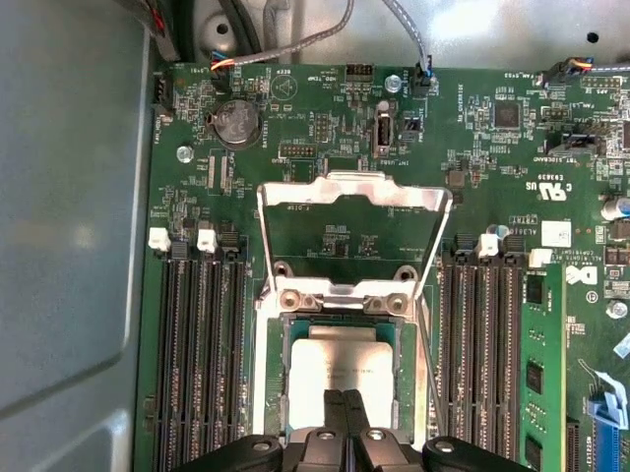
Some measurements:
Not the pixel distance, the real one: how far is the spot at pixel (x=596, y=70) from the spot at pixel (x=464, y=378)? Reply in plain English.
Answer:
Just about 14.8 centimeters.
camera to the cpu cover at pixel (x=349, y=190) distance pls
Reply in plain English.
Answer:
I'd estimate 12.0 centimeters.
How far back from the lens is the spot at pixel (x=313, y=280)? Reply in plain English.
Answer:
I'd estimate 16.1 centimeters.
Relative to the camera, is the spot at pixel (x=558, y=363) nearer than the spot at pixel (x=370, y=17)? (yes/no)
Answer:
Yes
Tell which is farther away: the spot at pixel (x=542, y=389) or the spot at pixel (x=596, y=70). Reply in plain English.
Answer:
That would be the spot at pixel (x=596, y=70).
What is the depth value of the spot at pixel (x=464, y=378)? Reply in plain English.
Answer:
16.7 centimeters, roughly.
